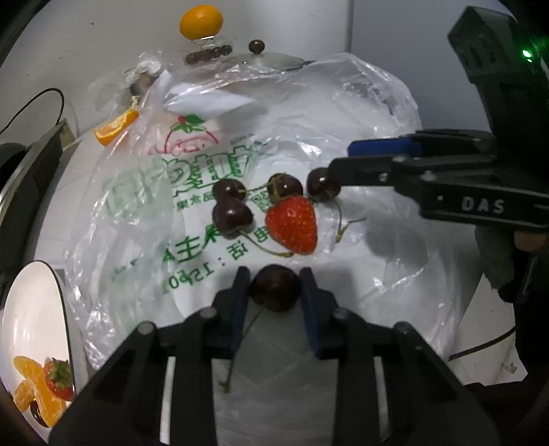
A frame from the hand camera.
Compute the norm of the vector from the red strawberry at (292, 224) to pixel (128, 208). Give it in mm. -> 136
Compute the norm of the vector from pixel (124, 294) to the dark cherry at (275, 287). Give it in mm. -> 113
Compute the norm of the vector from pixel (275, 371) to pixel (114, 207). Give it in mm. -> 165
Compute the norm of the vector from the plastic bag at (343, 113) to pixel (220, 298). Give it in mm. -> 181
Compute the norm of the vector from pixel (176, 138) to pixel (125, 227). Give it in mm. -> 89
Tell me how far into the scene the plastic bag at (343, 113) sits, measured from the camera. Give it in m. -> 0.169
